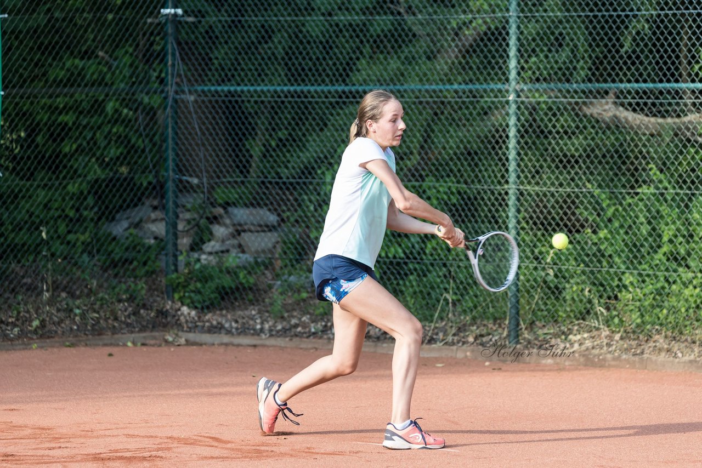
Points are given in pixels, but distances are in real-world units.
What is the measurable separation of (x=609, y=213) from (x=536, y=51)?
1.71 metres

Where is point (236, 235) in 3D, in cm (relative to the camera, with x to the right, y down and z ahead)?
(-118, 1, 1742)

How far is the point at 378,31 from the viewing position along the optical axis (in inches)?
675

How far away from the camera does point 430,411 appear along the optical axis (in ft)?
34.6

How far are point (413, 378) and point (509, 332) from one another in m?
6.33

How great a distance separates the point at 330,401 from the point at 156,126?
6.47 metres

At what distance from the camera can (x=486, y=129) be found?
15648mm

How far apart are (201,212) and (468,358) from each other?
3760 millimetres

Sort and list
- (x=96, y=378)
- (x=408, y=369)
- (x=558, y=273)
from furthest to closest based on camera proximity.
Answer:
(x=558, y=273) → (x=96, y=378) → (x=408, y=369)

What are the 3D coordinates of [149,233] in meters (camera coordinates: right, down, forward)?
(-2.05, 0.00, 17.25)

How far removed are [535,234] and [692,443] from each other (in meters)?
6.27

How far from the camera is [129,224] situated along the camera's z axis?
56.0 ft

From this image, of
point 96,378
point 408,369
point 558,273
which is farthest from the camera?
point 558,273

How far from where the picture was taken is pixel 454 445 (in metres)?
8.73

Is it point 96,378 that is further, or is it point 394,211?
point 96,378

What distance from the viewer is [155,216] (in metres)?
17.4

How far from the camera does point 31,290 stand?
15.5 meters

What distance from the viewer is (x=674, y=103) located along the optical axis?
1470cm

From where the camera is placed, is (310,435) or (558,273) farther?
(558,273)

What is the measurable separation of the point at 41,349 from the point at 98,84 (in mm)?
3134

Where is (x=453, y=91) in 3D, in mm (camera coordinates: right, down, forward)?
(953, -1325, 15695)

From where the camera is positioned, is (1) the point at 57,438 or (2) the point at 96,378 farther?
(2) the point at 96,378

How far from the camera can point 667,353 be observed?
45.0ft
